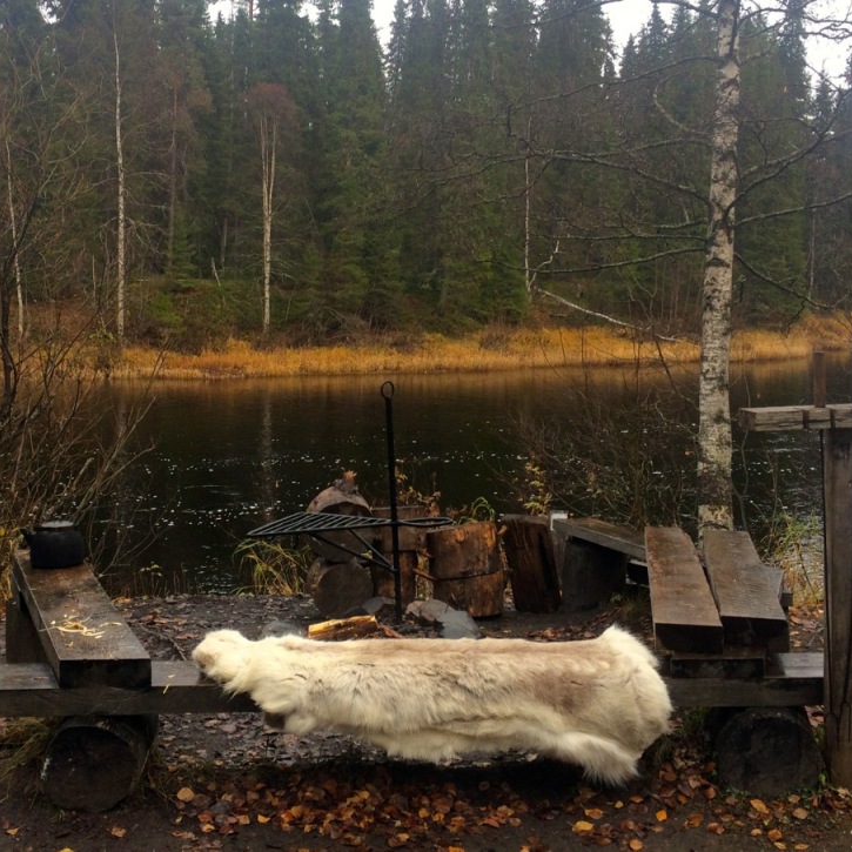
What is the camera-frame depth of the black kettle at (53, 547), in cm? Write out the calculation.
Edges: (24, 540), (84, 540)
Real size parallel to the image plane ~ 26.8 cm
Apparent size = 84 - 24 = 60 px
Focal length ~ 1060 px
Depth = focal length * real size / apparent size = 1060 * 26.8 / 60 = 473.5 cm
